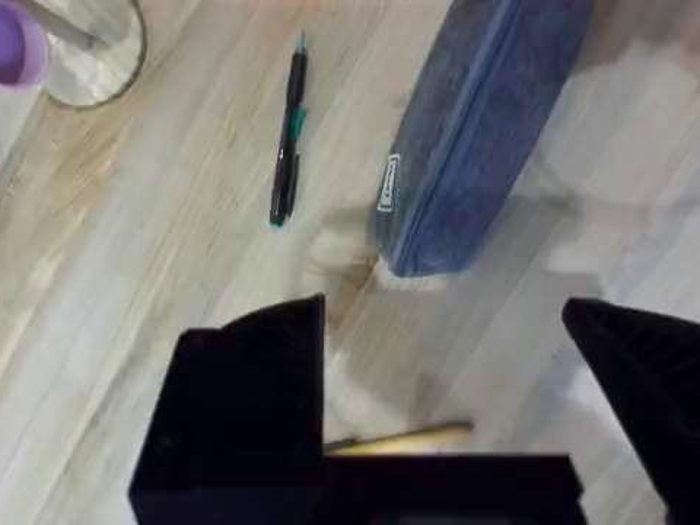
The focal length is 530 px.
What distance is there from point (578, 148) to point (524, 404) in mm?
181

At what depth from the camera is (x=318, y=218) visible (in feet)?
1.31

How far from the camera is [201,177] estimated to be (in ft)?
1.36

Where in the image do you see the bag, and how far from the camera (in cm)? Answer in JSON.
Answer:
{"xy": [481, 131], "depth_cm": 30.0}

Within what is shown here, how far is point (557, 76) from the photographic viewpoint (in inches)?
13.25

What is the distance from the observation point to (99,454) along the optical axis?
43.1cm

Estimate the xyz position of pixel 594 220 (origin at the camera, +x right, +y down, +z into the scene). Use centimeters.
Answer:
(16.6, -2.8, 37.0)

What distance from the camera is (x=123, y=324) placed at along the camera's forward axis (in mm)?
427

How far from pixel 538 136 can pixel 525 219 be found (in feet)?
0.19

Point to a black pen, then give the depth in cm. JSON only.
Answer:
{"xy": [288, 134], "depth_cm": 39.8}

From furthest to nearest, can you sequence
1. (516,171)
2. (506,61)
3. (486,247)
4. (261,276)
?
1. (261,276)
2. (486,247)
3. (516,171)
4. (506,61)

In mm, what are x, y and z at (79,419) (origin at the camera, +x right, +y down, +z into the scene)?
(-227, 132, 434)

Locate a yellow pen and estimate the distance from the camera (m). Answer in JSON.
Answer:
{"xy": [400, 436], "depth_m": 0.389}

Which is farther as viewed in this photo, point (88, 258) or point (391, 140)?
point (88, 258)

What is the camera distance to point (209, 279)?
1.362 ft

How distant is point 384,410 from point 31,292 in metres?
0.31

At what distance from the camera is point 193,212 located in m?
0.42

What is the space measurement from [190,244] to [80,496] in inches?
9.21

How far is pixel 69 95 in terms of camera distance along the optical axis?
427mm

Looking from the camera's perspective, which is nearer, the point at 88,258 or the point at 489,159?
the point at 489,159
